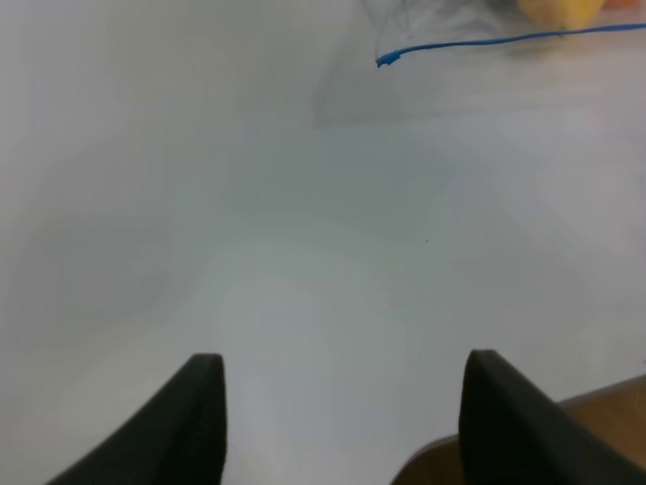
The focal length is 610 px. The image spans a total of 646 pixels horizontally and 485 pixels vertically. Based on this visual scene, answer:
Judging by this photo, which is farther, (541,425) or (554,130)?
(554,130)

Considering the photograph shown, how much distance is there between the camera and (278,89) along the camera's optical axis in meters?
0.499

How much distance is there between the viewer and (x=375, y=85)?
50.5 cm

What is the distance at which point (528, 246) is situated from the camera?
1.384 ft

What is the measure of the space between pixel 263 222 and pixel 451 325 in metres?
0.147

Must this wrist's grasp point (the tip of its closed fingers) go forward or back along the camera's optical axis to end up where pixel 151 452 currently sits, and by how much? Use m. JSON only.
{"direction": "back", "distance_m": 0.025}

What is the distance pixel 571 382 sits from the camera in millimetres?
367

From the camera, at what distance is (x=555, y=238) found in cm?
42.5

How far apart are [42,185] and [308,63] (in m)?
0.230

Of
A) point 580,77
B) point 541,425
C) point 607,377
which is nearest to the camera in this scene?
point 541,425

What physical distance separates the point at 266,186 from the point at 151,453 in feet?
1.175

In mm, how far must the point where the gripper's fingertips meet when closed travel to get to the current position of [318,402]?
245

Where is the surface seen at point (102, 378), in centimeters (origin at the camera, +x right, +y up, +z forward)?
(-13.5, -7.9, 36.8)

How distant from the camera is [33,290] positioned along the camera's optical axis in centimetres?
40.1

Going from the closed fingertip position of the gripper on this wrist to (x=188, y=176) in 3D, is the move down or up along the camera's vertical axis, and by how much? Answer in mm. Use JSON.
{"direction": "up", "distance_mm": 82}

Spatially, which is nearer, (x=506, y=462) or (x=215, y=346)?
(x=506, y=462)

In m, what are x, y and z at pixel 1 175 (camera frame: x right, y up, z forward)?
(-0.239, 0.052, 0.452)

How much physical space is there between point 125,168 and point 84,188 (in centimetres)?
3.2

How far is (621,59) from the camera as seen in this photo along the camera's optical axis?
530mm

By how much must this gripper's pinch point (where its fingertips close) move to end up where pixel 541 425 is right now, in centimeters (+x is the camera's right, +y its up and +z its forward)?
(3.2, 0.0, -2.1)

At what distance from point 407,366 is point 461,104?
0.233m

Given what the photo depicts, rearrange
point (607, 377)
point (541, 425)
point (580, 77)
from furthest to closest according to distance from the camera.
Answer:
1. point (580, 77)
2. point (607, 377)
3. point (541, 425)

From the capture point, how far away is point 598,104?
0.499 m

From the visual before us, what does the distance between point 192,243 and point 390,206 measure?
142 mm

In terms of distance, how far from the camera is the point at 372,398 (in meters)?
0.362

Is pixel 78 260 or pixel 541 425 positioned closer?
pixel 541 425

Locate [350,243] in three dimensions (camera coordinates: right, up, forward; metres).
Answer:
(0.015, 0.002, 0.422)
